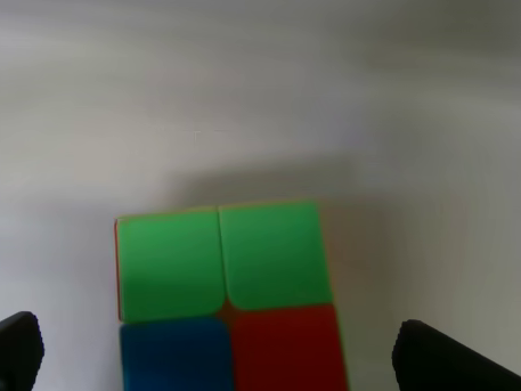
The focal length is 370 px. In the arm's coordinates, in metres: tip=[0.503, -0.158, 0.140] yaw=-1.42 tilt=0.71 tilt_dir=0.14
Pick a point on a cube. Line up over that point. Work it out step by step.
Cube: pixel (230, 271)
Going straight down, the gripper lands at: (219, 323)
Error right in the picture ≈ 0.003 m
Error up in the picture ≈ 0.014 m
Picture right, in the arm's axes = (cos(yaw), sin(yaw)) = (cos(-1.42), sin(-1.42)) = (0.150, -0.989)
Picture up, in the arm's axes = (-sin(yaw), cos(yaw)) = (0.989, 0.150)
Move = error right * picture right + error up * picture up = 0.003 * (0.150, -0.989) + 0.014 * (0.989, 0.150) = (0.014, -0.001) m
Target = tip + move = (0.503, -0.158) + (0.014, -0.001) = (0.517, -0.159) m
Distance to move = sqrt(0.014^2 + (-0.001)^2) = 0.014 m
Lined up before the move (within 0.02 m)? 0.014 < 0.02, so yes
